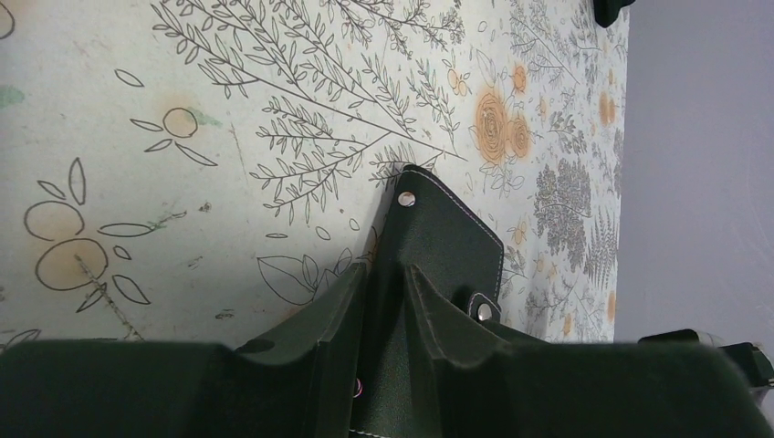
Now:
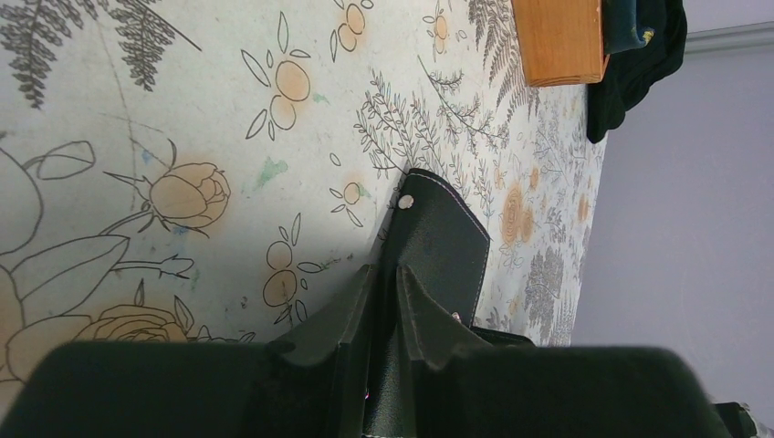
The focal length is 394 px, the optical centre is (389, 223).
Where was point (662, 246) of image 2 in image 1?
[715, 134]
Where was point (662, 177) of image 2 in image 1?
[705, 52]
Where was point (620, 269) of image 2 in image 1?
[666, 172]
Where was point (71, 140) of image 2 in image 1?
out of view
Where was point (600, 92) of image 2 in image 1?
out of view
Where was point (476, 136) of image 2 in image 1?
[404, 30]
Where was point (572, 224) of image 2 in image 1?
[594, 130]
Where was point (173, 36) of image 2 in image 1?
out of view
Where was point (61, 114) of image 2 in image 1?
out of view
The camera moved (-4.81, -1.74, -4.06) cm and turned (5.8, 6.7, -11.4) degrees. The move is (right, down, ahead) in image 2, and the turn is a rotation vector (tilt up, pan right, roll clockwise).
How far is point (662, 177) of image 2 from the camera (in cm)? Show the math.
In image 1: (705, 52)
Lens distortion: small
Corrected for the turn = (705, 52) rotated by (-5.8, -6.7, 11.4) degrees = (648, 163)
Shift in x = 648 − 662 = -14 px
Pixels from centre = 648 − 389 = 259 px
Depth = (focal length × move right − pixels from centre × move ahead) ÷ shift = (394 × (-4.81) − 259 × (-4.06)) ÷ (-14) = (-1895.14 − (-1051.54)) ÷ (-14) = -843.6 ÷ (-14) = 60.3 cm
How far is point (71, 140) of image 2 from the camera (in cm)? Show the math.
In image 1: out of view, so can't triangulate
Depth ≈ 7.2 cm
